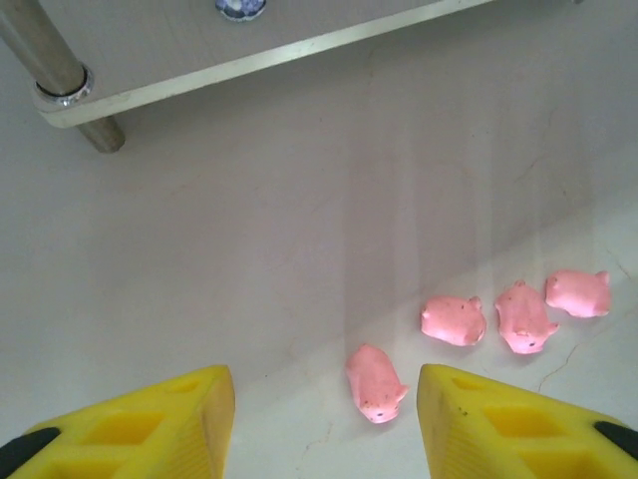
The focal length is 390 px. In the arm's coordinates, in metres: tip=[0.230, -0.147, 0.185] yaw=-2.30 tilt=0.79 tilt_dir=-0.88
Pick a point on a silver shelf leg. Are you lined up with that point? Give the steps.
Silver shelf leg: pixel (50, 60)
Going straight down, the gripper lands at: (288, 379)
Gap right in the picture ≈ -0.129 m
Gap up in the picture ≈ 0.155 m
Picture right, in the arm's axes = (cos(yaw), sin(yaw)) = (cos(-2.30), sin(-2.30)) = (-0.666, -0.746)
Picture up, in the arm's axes = (-sin(yaw), cos(yaw)) = (0.746, -0.666)
Move = gap right × picture right + gap up × picture up = -0.129 × (-0.666, -0.746) + 0.155 × (0.746, -0.666) = (0.202, -0.007) m
Target = tip + move = (0.230, -0.147) + (0.202, -0.007) = (0.432, -0.154) m
Distance to move = √(0.202² + (-0.007)²) = 0.202 m
Lined up (within 0.02 m)? 0.202 ≥ 0.02, so no
